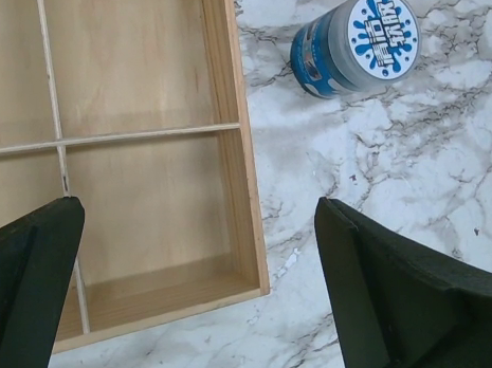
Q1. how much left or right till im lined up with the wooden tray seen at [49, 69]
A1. left: 8.4 centimetres

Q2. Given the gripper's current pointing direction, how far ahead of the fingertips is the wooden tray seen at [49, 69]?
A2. 9.9 centimetres

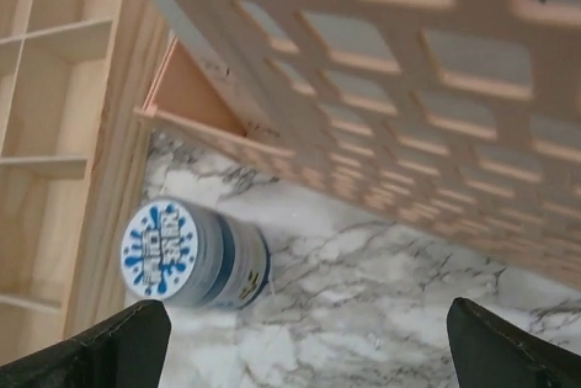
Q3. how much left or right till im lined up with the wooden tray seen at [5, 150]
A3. left: 25.7 centimetres

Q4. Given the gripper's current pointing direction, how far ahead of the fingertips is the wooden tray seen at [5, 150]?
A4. 23.7 centimetres

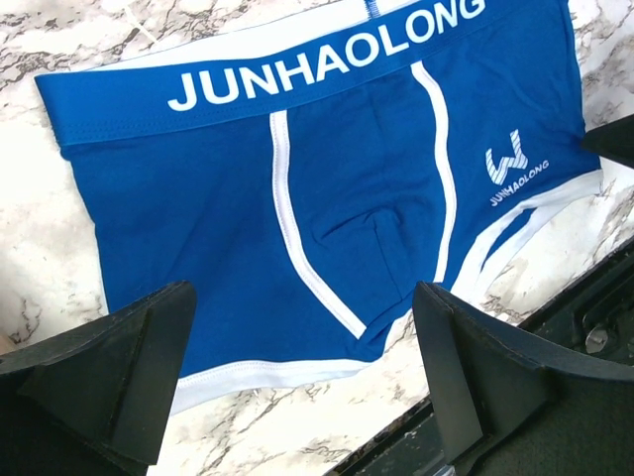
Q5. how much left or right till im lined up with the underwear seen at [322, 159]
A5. right: 0.8 centimetres

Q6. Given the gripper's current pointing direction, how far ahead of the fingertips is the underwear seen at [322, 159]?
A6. 9.9 centimetres

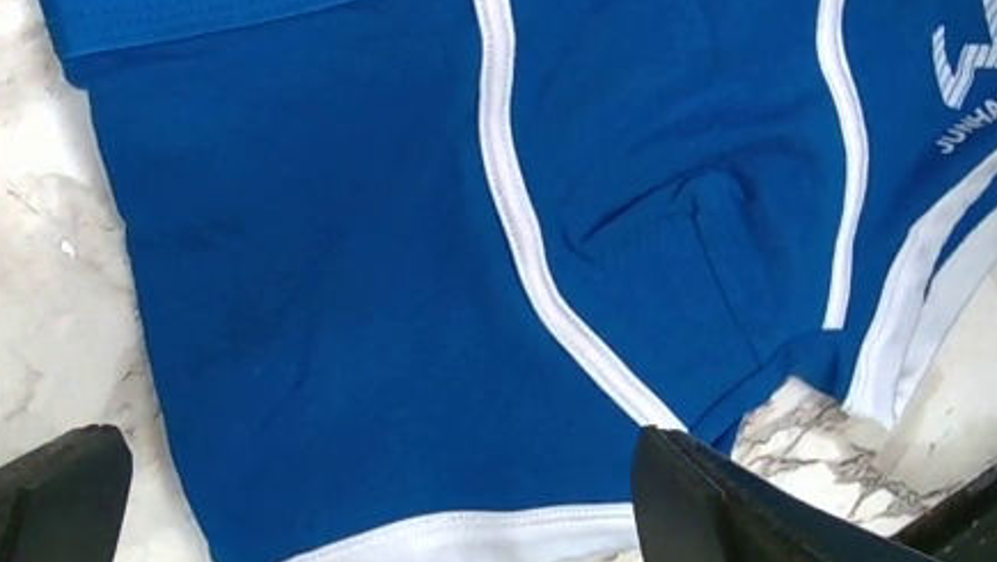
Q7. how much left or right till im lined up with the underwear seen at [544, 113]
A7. right: 4.1 centimetres

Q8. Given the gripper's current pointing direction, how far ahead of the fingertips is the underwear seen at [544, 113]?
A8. 11.8 centimetres

